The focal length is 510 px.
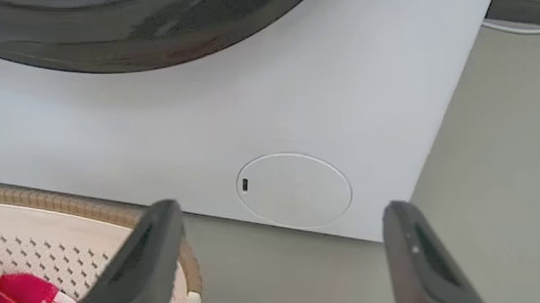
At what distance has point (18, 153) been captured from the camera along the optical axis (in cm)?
50.3

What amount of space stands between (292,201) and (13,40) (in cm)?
27.4

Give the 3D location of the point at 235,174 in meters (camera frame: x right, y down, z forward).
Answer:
(-0.034, 0.022, 0.489)

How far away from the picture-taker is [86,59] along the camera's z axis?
1.196ft

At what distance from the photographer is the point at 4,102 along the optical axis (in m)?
0.46

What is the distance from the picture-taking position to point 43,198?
1.233 feet

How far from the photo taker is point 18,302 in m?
0.42

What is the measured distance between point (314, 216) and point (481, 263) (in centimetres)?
17.5

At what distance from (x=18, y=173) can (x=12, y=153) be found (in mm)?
28

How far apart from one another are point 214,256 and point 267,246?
57 mm

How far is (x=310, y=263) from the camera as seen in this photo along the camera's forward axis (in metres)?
0.52

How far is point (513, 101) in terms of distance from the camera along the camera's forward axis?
27.38 inches

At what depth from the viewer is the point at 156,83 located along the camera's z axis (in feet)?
1.39

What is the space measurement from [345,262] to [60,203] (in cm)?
28.7

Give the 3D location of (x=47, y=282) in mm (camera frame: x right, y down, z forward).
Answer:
(-191, 112, 430)

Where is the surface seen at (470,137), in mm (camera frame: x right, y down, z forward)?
(257, -18, 649)

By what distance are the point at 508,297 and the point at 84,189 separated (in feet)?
1.44

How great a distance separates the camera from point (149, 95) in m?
0.44
